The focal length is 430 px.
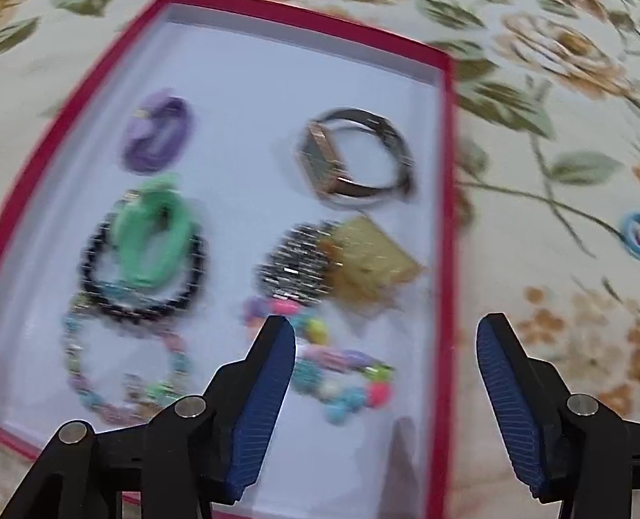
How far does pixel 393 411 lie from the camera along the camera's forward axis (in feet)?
0.594

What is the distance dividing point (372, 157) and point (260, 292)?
0.104m

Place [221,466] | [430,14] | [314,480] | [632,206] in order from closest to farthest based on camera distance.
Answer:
[221,466], [314,480], [632,206], [430,14]

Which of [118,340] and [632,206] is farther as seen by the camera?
[632,206]

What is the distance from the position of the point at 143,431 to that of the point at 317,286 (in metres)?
0.121

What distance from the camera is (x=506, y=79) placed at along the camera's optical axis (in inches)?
11.72

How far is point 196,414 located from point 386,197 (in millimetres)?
172

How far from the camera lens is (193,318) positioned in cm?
18.7

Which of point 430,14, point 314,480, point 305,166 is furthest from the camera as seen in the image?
point 430,14

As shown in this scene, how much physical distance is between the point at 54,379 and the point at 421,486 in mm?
169

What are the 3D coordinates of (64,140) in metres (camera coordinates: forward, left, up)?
(0.198, 0.143, 0.060)

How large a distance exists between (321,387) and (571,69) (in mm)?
348

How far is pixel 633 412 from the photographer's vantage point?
18.0 cm

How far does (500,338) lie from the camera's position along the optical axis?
0.099 meters

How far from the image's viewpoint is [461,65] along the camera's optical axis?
11.76 inches

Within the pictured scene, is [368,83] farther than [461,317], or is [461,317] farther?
[368,83]

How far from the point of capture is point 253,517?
0.502ft

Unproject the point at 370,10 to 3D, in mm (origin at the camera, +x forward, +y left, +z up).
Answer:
(311, -36, 208)

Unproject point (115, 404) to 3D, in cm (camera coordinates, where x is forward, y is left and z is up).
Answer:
(16.3, 9.1, -6.4)

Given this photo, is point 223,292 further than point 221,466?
Yes

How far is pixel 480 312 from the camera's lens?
210 millimetres

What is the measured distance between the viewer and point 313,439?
0.567 ft

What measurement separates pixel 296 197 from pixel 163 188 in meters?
0.071
